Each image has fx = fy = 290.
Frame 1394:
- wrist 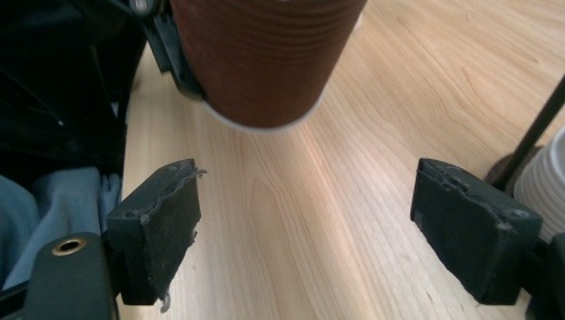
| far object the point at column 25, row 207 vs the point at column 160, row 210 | the point at column 25, row 207 |
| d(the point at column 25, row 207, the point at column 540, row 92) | 44 centimetres |
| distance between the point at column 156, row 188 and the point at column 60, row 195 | 22 centimetres |
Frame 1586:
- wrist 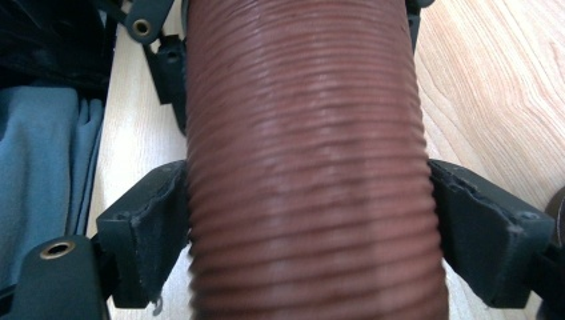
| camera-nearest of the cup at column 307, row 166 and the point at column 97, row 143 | the cup at column 307, row 166 |
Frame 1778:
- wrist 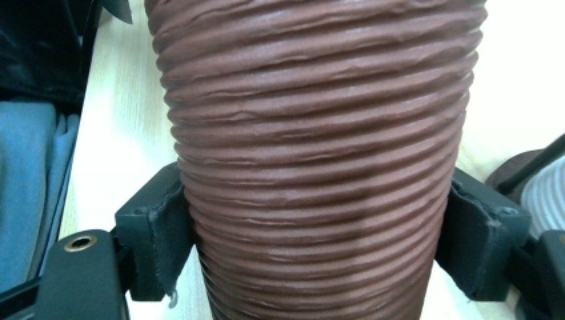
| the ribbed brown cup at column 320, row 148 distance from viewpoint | 5 centimetres |
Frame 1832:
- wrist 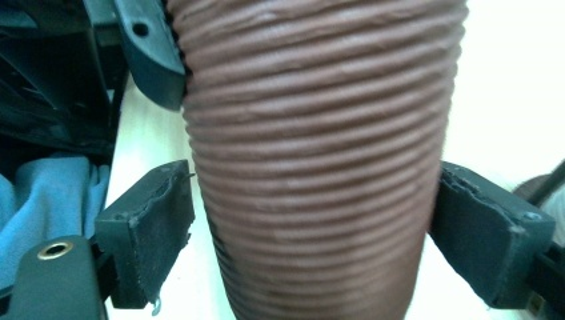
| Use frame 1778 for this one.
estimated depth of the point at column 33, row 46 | 29 centimetres |
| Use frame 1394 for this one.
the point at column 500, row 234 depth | 6 centimetres |
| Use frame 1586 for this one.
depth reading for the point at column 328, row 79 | 6 centimetres |
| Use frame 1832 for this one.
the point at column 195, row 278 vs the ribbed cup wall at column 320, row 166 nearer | the ribbed cup wall at column 320, row 166 |
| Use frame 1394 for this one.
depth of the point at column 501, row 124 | 24 centimetres |
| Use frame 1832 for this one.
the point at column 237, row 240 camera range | 8 centimetres |
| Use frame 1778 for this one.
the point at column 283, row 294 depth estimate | 6 centimetres |
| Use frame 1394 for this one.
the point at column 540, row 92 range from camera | 25 centimetres |
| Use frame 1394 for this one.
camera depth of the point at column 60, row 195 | 23 centimetres |
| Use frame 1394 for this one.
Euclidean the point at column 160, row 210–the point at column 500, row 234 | 8 centimetres |
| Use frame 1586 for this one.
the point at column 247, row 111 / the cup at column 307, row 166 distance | 2 centimetres |
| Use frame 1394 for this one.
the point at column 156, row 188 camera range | 8 centimetres |
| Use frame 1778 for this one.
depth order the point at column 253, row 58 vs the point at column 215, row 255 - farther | the point at column 215, row 255 |
